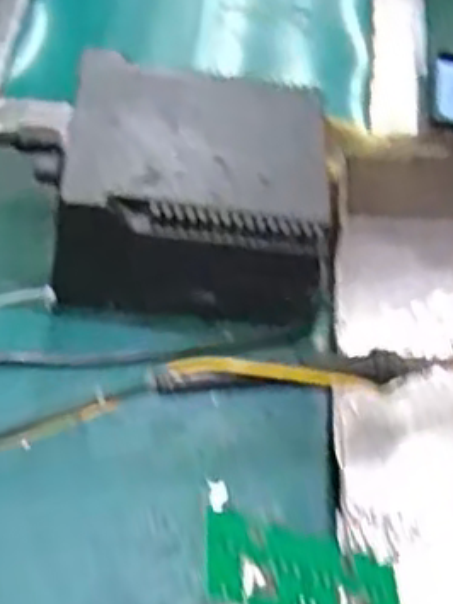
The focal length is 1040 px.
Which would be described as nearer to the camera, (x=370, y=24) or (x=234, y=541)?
(x=234, y=541)

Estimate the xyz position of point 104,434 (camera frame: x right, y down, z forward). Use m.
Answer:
(-0.063, 0.068, 0.536)

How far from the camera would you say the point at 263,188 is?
566 mm

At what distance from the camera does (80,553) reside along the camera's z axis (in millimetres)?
506

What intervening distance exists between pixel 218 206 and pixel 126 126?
0.06 metres

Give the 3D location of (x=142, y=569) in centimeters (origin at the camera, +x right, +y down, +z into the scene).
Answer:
(-4.1, 13.0, 50.5)

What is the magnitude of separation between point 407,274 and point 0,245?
9.43 inches

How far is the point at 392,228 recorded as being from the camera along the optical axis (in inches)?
24.39

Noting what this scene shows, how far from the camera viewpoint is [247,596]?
0.41 metres

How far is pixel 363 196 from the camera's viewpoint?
23.80 inches

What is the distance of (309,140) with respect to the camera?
1.883ft

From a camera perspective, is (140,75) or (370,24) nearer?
(140,75)

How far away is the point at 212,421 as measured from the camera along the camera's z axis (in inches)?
21.21

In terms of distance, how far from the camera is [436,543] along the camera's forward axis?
1.713ft

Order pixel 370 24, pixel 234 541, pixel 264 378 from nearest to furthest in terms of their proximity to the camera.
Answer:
pixel 234 541 → pixel 264 378 → pixel 370 24

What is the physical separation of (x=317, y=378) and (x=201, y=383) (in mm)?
56

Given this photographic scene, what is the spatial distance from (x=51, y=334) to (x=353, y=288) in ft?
0.55

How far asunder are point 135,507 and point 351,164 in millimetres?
224

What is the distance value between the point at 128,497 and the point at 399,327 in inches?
6.87

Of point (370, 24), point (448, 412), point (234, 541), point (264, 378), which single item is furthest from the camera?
point (370, 24)

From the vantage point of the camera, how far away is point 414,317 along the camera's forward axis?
0.58 metres

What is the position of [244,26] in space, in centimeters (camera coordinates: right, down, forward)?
(1.3, -20.1, 76.2)
